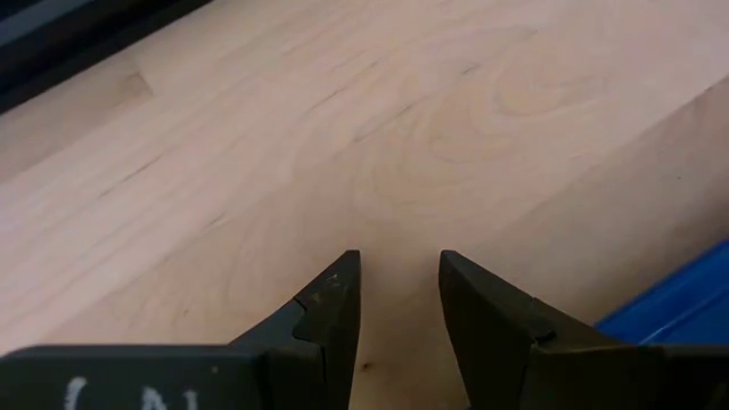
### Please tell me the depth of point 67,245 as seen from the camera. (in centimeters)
Somewhere near 10.4 cm.

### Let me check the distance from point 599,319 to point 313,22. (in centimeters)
Somewhere around 12.7 cm.

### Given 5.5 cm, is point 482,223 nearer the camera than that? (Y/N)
N

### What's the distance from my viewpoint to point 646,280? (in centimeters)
That's 11.3 cm.

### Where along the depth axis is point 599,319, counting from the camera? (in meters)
0.111 m or so.

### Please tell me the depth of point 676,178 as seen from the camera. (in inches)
Approximately 4.6 in.

